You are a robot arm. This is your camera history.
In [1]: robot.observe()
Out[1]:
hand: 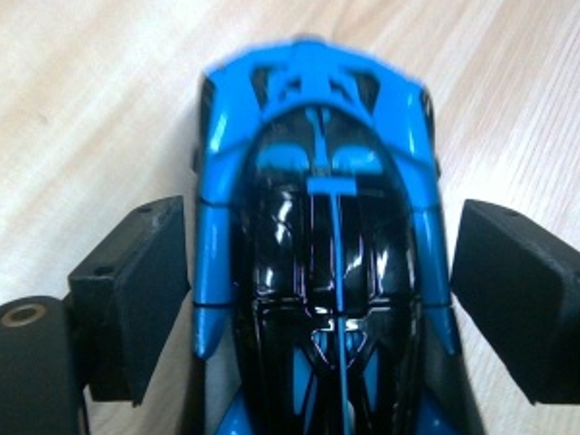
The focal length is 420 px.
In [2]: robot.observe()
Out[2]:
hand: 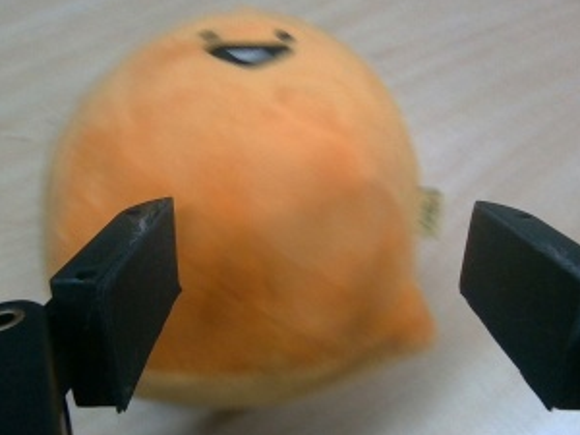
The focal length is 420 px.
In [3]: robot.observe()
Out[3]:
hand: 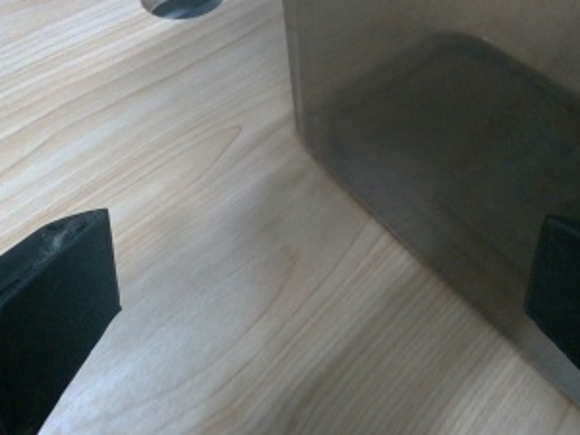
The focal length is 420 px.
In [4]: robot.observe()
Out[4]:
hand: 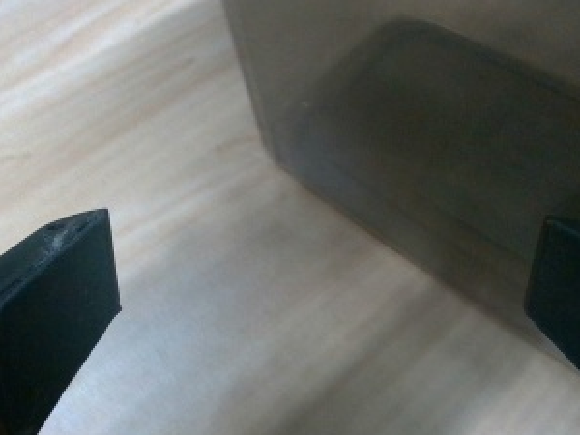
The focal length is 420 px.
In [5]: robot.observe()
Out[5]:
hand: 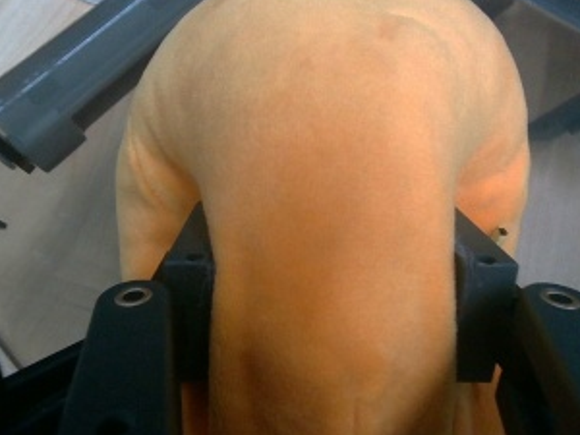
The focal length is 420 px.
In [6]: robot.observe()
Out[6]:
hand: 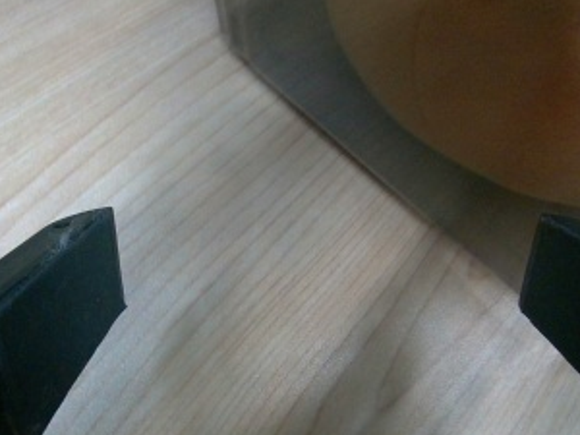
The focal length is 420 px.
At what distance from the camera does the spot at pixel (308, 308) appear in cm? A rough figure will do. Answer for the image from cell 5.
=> 7 cm from the camera.
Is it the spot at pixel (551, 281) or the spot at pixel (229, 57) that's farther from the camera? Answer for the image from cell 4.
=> The spot at pixel (229, 57) sits farther back.
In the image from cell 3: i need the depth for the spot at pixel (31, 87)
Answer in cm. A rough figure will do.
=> Roughly 21 cm.
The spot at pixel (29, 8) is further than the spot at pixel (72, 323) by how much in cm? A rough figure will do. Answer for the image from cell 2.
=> The spot at pixel (29, 8) is farther by 24 cm.
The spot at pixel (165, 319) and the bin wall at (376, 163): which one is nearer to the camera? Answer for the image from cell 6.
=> The spot at pixel (165, 319) is closer.
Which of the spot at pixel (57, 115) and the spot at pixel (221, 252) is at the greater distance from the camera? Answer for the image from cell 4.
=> The farther one is the spot at pixel (57, 115).
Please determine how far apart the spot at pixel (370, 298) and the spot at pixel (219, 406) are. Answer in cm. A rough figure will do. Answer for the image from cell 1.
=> roughly 4 cm
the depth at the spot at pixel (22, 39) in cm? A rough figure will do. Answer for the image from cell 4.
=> Somewhere near 23 cm.
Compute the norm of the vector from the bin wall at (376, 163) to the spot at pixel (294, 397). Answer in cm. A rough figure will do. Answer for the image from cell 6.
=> Best guess: 8 cm.
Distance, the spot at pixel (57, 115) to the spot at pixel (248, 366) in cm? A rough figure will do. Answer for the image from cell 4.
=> It's about 15 cm.
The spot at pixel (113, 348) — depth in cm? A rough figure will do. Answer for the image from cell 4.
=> Close to 15 cm.
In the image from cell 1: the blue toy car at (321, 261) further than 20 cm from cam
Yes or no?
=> No.
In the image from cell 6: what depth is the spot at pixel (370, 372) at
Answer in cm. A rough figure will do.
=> It's 12 cm away.
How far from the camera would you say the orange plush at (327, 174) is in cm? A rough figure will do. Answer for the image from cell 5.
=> Maybe 7 cm.
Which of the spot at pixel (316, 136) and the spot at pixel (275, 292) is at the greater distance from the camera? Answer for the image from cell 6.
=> The spot at pixel (316, 136) is more distant.
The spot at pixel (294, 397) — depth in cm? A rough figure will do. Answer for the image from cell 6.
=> That's 11 cm.
